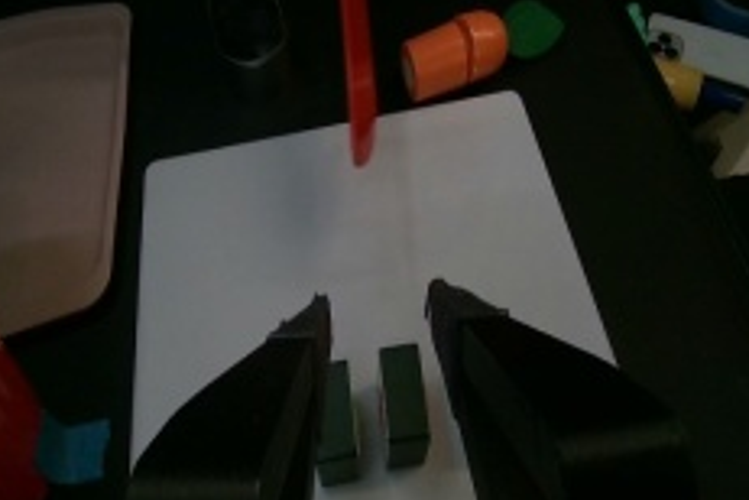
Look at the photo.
**Question:** ok so the sushi and the board, which one is further away from the camera in this shot
**Answer:** The board

**Question:** check: width of the sushi < 1.8 inches? Answer yes or no.
**Answer:** Yes

**Question:** Give the 3D distance separating the sushi at (x=406, y=397) and the board at (x=445, y=202).
**Answer:** 4.7 inches

